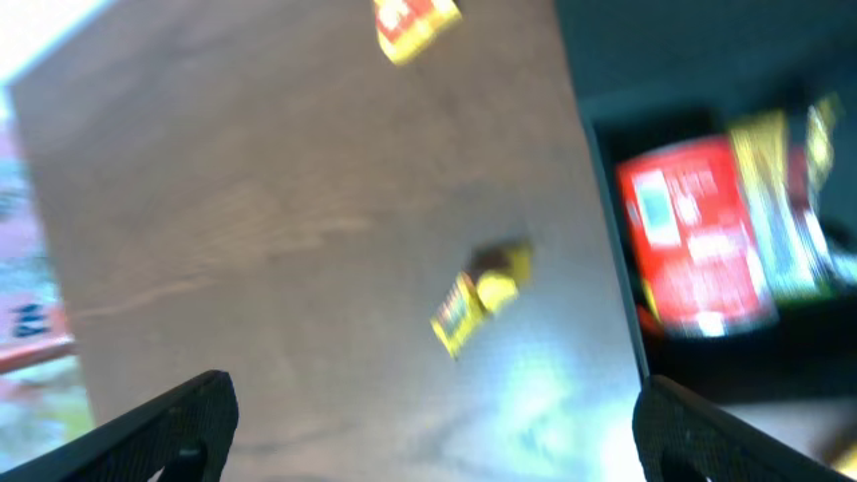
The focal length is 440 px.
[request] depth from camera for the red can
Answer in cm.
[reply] 24.0
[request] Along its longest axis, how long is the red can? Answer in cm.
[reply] 10.9
